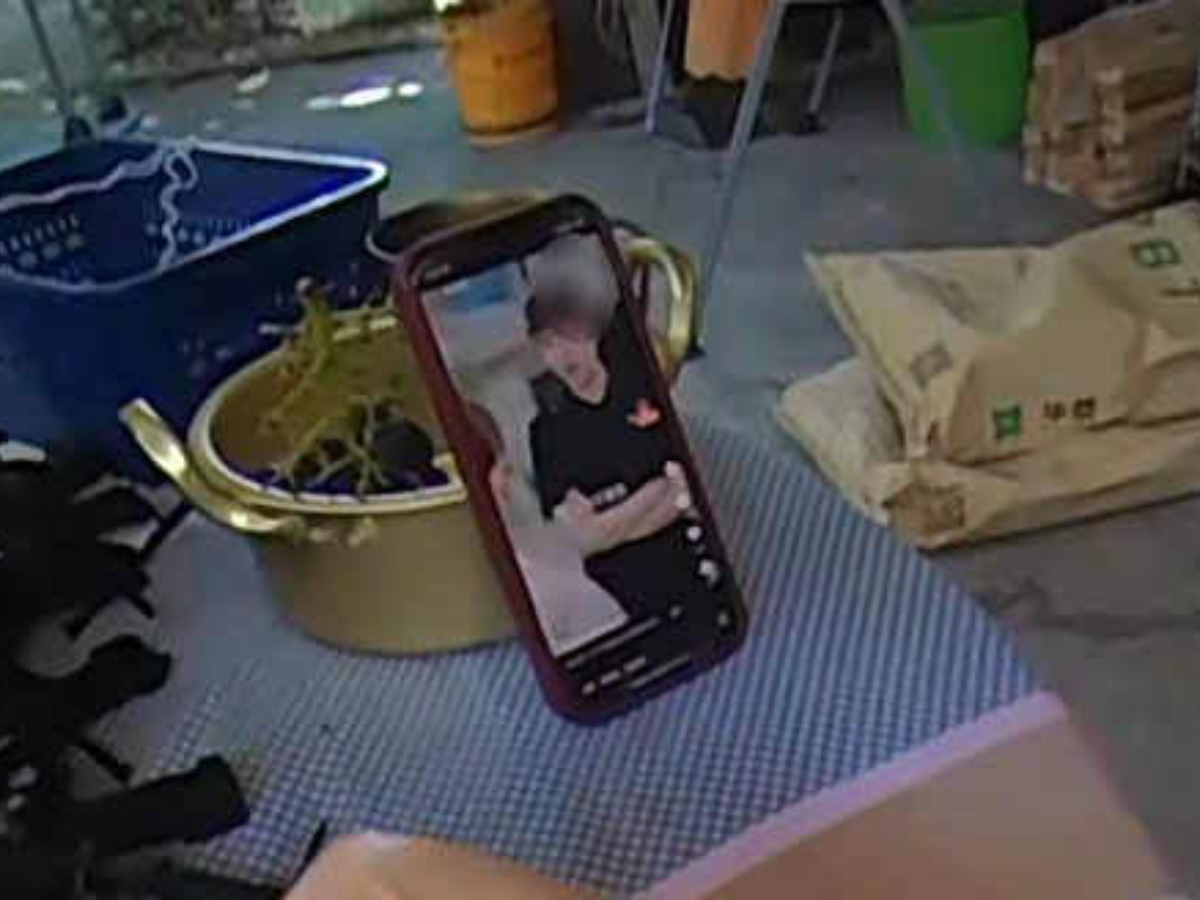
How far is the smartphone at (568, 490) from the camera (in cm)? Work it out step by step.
Edges: (489, 217), (668, 690)
Real size across the view ≈ 16.2 cm
Size in the image = √((668 - 489)² + (690 - 217)²) = 506 px
Focal length ≈ 1590 px
Distance = focal length · real size / size in the image = 1590 · 16.2 / 506 = 50.9 cm
